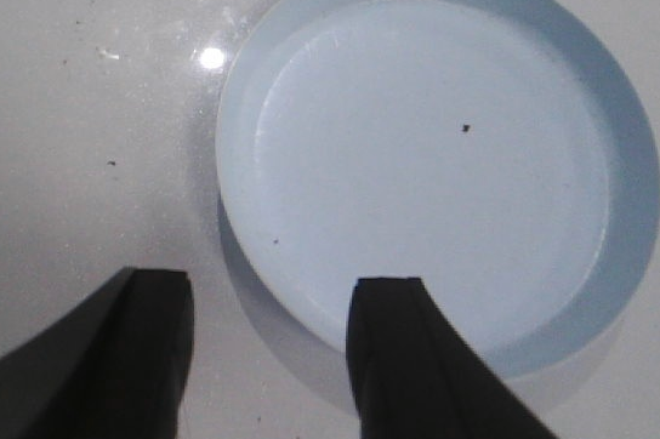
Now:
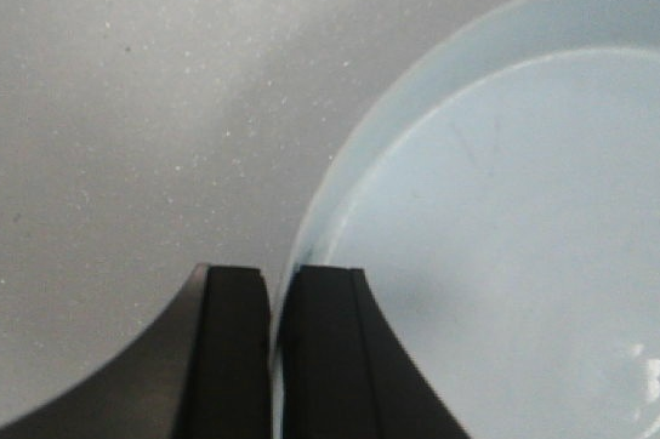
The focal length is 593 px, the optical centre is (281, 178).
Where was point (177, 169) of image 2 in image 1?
[213, 33]
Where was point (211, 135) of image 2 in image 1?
[232, 18]
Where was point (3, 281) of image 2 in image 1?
[116, 83]
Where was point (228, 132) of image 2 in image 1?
[241, 17]
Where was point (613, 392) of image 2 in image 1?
[451, 141]
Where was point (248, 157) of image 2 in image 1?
[251, 29]
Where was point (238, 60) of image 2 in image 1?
out of view
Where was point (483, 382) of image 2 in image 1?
[379, 134]
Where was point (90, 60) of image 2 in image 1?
out of view
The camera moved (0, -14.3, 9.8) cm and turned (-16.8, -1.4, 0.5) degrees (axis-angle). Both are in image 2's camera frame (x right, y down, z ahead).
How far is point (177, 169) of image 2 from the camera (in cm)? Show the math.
Match in image 1: (213, 33)
Lens distortion: small
With the camera's turn undone = (213, 33) rotated by (16.8, 1.4, -0.5) degrees = (218, -170)
Shift in y = -170 - 169 = -339 px
Pixels from centre = -170 - 178 = -348 px
Depth = (focal length * move down - pixels from centre * move ahead) / shift = (593 * (-14.3) - (-348) * 9.8) / (-339) = (-8479.9 - (-3410.4)) / (-339) = -5069.5 / (-339) = 15.0 cm
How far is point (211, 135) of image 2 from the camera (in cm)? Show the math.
Match in image 1: (232, 18)
Lens distortion: small
With the camera's turn undone = (232, 18) rotated by (16.8, 1.4, -0.5) degrees = (239, -190)
Shift in y = -190 - 135 = -325 px
Pixels from centre = -190 - 178 = -368 px
Depth = (focal length * move down - pixels from centre * move ahead) / shift = (593 * (-14.3) - (-368) * 9.8) / (-325) = (-8479.9 - (-3606.4)) / (-325) = -4873.5 / (-325) = 15.0 cm
